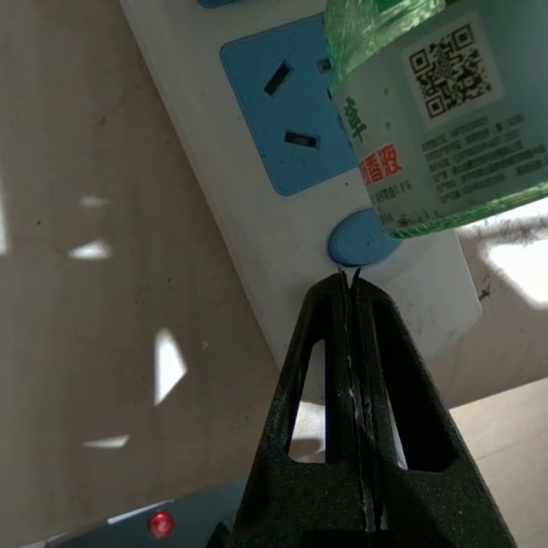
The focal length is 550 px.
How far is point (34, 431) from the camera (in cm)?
12.3
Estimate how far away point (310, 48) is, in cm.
13.3
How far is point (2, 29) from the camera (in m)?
0.12
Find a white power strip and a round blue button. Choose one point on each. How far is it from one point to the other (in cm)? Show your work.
White power strip: pixel (276, 226), depth ≈ 13.7 cm
Round blue button: pixel (359, 243), depth ≈ 14.1 cm
Gap in the image plane ≈ 2.2 cm
Depth gap = 14.1 - 13.7 = 0.4 cm
Distance = √(gap in the image plane² + depth gap²) = √(2.2² + 0.4²) = 2.2 cm
